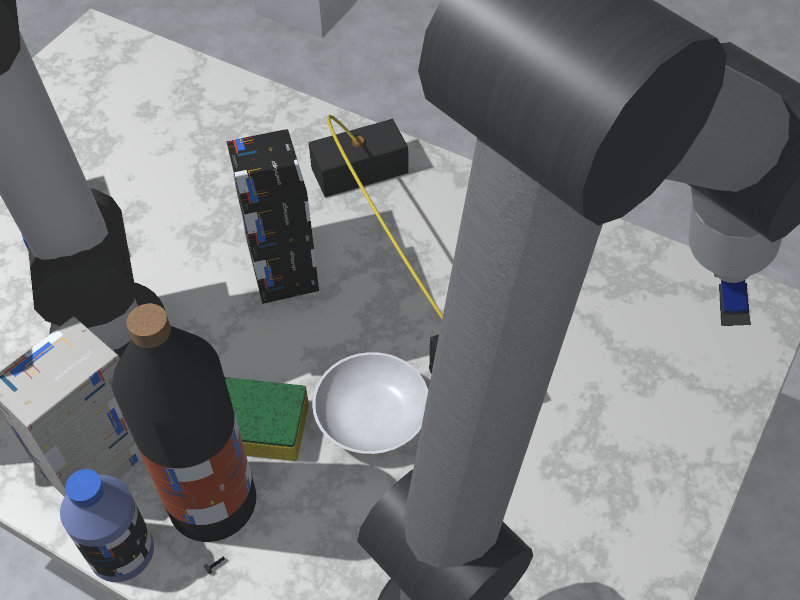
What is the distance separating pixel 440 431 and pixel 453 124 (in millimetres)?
1961

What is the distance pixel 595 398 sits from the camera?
3.541 feet

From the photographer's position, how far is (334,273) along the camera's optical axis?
1182 millimetres

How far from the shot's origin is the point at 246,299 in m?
1.16

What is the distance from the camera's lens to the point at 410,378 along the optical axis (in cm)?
107.2

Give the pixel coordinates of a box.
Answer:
(68,406)

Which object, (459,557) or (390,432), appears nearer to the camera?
(459,557)

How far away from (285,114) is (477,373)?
85.0 cm

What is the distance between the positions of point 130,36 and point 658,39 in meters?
1.17

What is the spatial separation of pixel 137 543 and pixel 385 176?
1.790 feet

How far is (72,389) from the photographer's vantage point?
89.2 centimetres

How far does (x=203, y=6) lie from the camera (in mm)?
2793

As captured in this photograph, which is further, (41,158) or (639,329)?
(639,329)

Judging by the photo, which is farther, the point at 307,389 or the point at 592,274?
the point at 592,274

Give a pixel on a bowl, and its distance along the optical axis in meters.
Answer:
[370,403], 1.074 meters

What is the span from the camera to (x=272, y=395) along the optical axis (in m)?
1.04

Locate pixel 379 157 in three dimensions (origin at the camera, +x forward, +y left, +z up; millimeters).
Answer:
(1231, 25, 172)

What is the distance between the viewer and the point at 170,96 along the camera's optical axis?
1.36 meters

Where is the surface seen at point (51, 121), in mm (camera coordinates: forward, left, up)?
(852, 291, 149)
